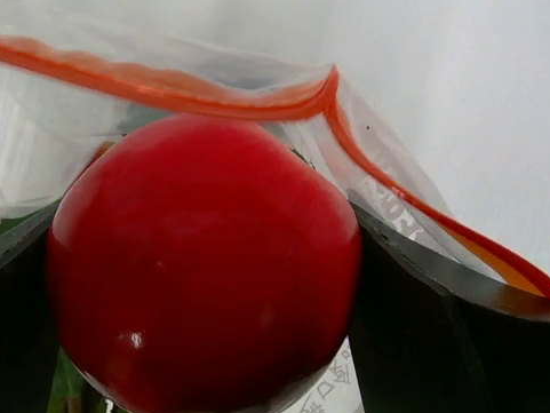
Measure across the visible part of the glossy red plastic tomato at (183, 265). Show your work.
Real span ≈ 7.3 cm
Opposite edges: (48, 267), (359, 264)
Span in pixels = √((359 − 48)² + (267 − 264)²) = 311 px
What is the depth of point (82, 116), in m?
0.279
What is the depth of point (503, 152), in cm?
27.5
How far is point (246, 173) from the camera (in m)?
0.097
